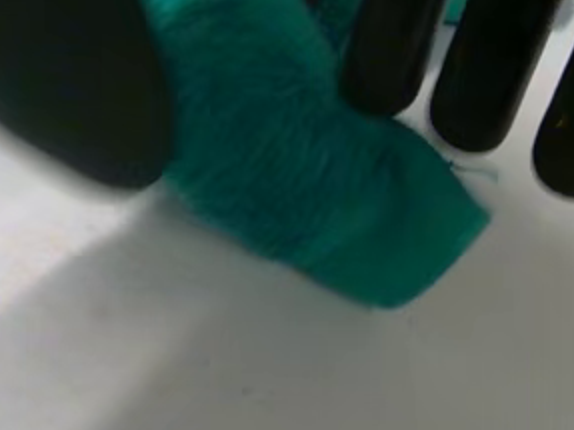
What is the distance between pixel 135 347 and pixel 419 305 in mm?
53

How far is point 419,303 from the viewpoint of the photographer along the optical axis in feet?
0.490

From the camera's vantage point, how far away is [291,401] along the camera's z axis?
12.7cm

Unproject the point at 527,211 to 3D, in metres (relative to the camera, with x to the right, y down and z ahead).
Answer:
(0.056, -0.001, 0.180)

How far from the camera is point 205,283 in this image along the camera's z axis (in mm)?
142

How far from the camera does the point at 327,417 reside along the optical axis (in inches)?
4.98

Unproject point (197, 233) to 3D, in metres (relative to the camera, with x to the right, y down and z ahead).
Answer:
(-0.017, 0.003, 0.151)

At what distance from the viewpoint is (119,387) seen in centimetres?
12.4

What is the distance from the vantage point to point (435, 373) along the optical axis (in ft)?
0.451

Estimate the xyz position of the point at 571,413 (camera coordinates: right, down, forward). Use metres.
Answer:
(0.050, 0.035, 0.137)

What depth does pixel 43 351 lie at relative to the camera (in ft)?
0.412

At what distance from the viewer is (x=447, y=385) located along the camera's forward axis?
13.6 cm

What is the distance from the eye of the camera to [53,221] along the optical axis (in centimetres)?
14.5
